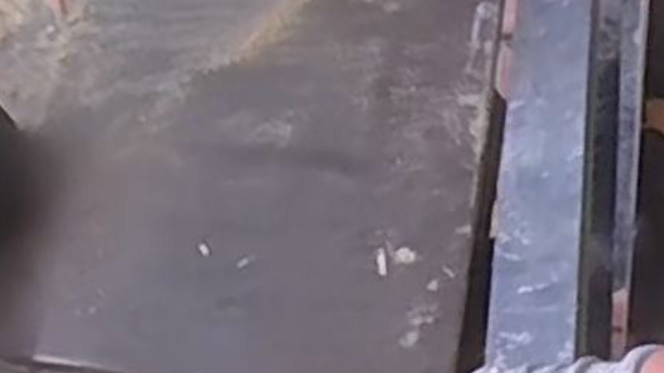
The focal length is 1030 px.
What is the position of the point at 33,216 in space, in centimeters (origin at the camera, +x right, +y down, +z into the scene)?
(-20.6, 2.1, 74.2)

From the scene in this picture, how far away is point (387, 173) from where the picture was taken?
727 millimetres

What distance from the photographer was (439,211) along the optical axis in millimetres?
713

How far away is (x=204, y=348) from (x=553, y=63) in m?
0.297

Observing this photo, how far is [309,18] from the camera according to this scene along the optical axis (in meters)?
0.784

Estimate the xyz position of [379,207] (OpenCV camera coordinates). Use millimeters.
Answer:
(33, 15, 717)

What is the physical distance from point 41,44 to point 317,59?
0.207 metres

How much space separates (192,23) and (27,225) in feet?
0.623

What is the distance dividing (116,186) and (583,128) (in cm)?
32.8

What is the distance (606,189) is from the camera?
0.713 meters

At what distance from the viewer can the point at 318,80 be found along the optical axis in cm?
76.3

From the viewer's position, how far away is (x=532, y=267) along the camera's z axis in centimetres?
62.6

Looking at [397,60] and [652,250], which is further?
[397,60]

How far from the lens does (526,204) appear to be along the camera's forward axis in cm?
64.8

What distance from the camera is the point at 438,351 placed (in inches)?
26.57

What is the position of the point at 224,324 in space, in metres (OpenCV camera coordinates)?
(-0.070, 0.091, 0.690)

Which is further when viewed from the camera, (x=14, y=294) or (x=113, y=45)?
(x=113, y=45)

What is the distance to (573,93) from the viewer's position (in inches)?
26.05

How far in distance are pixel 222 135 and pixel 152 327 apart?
0.147 metres

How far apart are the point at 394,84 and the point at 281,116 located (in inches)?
3.39
